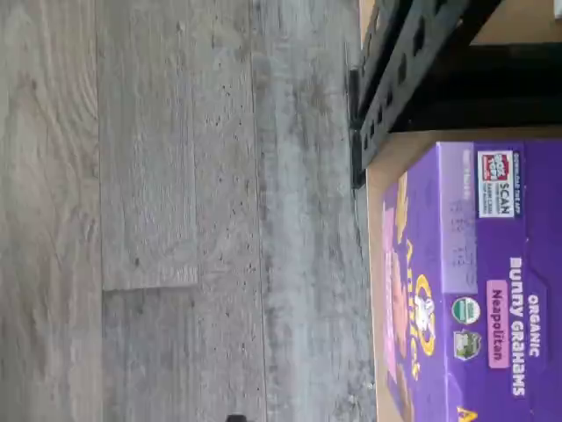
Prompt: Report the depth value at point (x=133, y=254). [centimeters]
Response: 47.9 cm.

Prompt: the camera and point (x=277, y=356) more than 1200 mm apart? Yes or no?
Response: No.

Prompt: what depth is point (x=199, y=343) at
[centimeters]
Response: 47.0 cm.

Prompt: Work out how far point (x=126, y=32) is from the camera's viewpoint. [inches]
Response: 19.6 in.

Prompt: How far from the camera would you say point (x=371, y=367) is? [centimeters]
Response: 46.4 cm.

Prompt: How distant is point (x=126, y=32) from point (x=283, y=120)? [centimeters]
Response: 17.0 cm.

